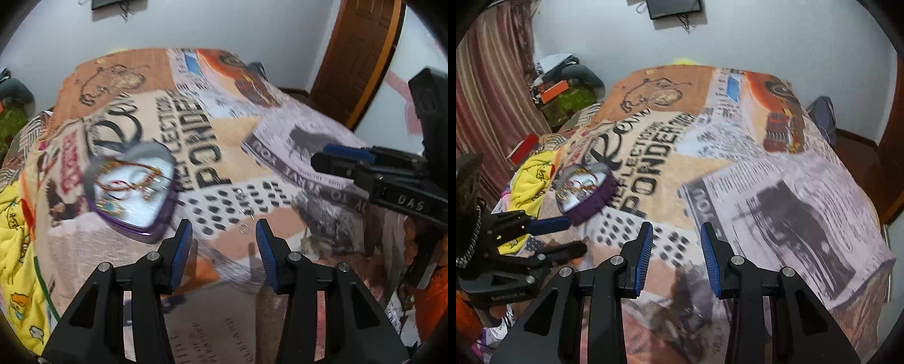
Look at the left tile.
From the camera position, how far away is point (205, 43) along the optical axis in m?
1.066

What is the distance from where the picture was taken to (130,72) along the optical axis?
0.443 metres

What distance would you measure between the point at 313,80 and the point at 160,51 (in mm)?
1928

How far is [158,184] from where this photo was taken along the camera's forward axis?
14.9cm

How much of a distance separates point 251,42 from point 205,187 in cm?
161.3

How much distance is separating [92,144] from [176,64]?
1.581 feet

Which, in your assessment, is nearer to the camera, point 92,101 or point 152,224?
point 152,224

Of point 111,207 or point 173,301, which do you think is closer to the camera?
point 173,301

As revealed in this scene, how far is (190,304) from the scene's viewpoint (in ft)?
0.363

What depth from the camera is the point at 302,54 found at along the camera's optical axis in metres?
1.389

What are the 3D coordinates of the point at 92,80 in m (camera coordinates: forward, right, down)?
(0.364, -0.433, -0.329)

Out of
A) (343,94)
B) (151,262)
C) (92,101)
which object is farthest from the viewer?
(343,94)

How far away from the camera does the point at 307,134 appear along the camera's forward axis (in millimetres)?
290

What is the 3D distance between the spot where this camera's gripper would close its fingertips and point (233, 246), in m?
0.041

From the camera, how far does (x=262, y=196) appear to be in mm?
206

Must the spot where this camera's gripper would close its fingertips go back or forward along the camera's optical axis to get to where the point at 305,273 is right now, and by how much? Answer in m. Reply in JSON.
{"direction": "back", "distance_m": 0.067}

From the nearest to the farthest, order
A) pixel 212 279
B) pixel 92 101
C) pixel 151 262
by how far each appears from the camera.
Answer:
pixel 151 262, pixel 212 279, pixel 92 101

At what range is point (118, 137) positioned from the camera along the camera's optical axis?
196mm

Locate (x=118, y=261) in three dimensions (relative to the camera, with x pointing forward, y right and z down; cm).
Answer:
(12.1, -9.6, 7.2)

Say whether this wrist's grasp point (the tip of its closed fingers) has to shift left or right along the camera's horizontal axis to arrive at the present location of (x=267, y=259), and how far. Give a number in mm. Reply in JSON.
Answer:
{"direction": "right", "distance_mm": 24}

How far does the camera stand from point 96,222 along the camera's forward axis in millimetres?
139

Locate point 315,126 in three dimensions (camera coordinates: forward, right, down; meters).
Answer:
(0.299, 0.181, -0.109)

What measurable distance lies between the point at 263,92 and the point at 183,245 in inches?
21.10

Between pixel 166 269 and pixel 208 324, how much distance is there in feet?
0.267

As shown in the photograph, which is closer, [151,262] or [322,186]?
[151,262]

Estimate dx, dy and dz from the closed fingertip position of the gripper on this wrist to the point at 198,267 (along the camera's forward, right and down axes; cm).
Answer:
(0.5, -2.3, 4.1)

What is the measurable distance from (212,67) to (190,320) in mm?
693
